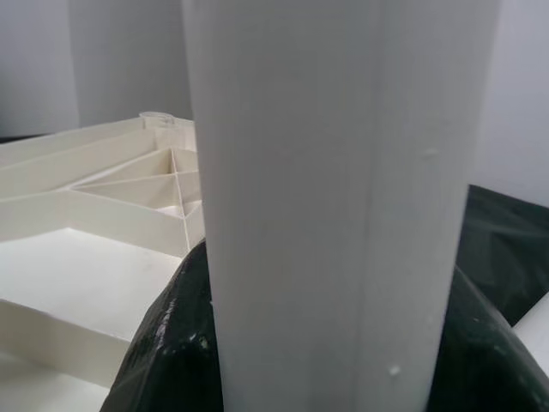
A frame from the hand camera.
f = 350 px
The camera's distance to the spot at (x=411, y=119) comes out to 6cm.
The z-distance from the camera to the spot at (x=171, y=206) is 36cm.
In this image, the depth of the spot at (x=76, y=365) is roughly 17cm.
The estimated depth of the spot at (x=46, y=396) from the camera is 15cm.
The camera sees the spot at (x=373, y=136) at a depth of 6cm.
Relative to the camera, the spot at (x=185, y=263) sits at a depth of 7cm.
The image puts the spot at (x=196, y=257) at a depth of 7cm.
